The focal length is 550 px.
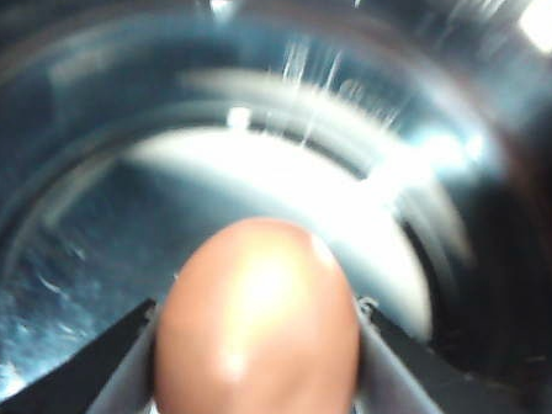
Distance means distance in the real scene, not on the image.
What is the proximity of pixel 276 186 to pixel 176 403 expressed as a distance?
8.7 centimetres

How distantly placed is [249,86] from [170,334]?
90 millimetres

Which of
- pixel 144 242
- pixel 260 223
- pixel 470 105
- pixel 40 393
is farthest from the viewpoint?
pixel 144 242

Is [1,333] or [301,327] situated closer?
[301,327]

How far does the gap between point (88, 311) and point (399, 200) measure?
0.335ft

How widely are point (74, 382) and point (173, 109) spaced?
0.102 m

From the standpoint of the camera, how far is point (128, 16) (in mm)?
148

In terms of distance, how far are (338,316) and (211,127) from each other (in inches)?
3.40

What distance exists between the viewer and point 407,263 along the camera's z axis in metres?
0.174

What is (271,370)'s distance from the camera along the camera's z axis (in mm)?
97

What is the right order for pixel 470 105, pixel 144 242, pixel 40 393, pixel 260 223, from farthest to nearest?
pixel 144 242
pixel 470 105
pixel 260 223
pixel 40 393

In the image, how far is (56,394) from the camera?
0.084 m

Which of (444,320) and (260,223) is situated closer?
(260,223)

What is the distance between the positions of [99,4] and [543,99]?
0.368ft

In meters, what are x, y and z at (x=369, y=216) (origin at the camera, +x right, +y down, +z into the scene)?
(0.029, 0.003, 0.175)

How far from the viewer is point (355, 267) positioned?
0.570 feet

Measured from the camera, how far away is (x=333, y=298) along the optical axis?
111 mm

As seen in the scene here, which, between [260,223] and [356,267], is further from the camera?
[356,267]

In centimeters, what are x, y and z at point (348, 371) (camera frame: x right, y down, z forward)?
(1.4, 3.2, 10.9)

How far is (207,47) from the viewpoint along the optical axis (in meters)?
0.161

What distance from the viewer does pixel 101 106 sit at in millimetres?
162

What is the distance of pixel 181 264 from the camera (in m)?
0.171

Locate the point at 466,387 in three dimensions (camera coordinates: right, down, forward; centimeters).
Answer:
(3.1, 3.0, 9.3)
